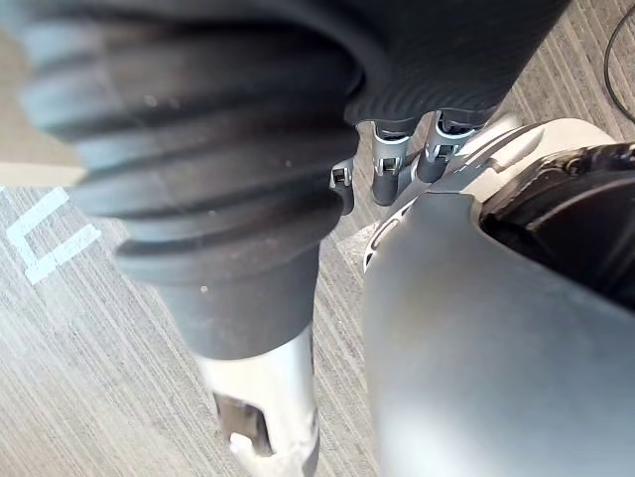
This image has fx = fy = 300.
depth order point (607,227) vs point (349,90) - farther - point (607,227)
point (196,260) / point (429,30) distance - 7.2 centimeters
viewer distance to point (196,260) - 5.2 centimeters
